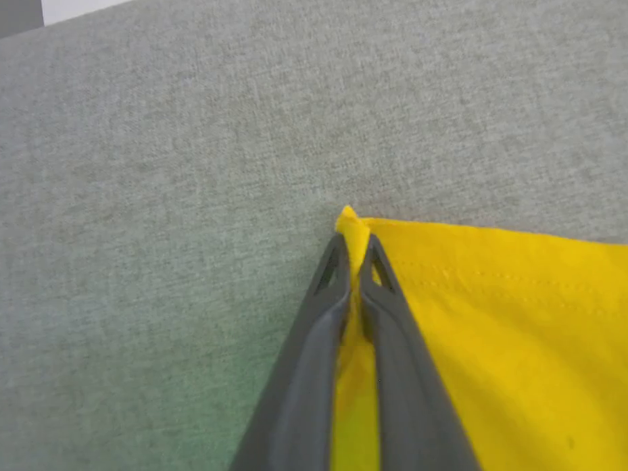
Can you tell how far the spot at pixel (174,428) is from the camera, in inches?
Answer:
Roughly 3.7 in from the viewpoint.
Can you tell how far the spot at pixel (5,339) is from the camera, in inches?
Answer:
Roughly 4.1 in from the viewpoint.
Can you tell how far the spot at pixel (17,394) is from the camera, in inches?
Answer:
Roughly 4.0 in from the viewpoint.
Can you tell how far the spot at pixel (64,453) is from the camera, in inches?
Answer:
Roughly 4.0 in from the viewpoint.
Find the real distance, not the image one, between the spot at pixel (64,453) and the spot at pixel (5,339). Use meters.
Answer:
Approximately 0.038 m.
